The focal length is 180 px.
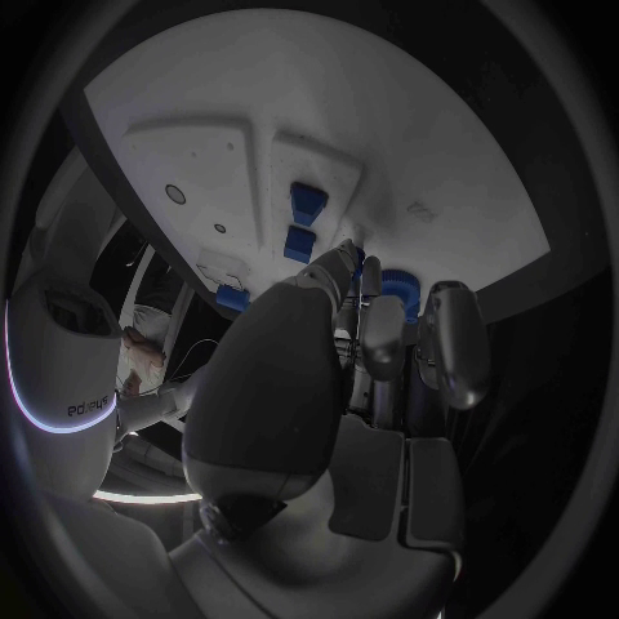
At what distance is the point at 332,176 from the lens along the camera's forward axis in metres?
0.092

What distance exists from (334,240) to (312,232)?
0.024 metres

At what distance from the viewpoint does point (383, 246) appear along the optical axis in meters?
0.143

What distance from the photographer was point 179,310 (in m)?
1.575

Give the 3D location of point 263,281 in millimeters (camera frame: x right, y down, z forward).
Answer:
(-77, -36, 269)

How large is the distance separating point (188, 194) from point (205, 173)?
36 millimetres

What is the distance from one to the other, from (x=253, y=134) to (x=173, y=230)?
0.192 meters

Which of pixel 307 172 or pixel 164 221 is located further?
pixel 164 221

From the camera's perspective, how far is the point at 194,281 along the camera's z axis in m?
0.417

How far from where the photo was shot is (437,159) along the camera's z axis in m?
0.069

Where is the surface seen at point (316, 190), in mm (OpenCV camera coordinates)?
(2, -61, 103)

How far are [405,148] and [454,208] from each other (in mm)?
50

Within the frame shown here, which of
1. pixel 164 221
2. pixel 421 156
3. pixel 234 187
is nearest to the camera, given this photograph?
pixel 421 156

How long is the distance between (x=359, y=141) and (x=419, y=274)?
12.3 centimetres

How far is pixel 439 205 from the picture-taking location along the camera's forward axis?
0.093m

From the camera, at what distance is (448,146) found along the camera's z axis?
6.1 cm

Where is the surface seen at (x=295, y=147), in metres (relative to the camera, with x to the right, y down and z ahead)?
(-0.009, -0.071, 0.081)

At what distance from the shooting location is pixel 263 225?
157 millimetres

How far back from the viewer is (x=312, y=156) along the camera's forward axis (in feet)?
0.274

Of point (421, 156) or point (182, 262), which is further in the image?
point (182, 262)

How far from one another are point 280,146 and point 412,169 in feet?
0.249

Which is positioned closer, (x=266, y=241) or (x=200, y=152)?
(x=200, y=152)

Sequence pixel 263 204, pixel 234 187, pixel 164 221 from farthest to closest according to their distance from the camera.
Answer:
pixel 164 221 → pixel 263 204 → pixel 234 187
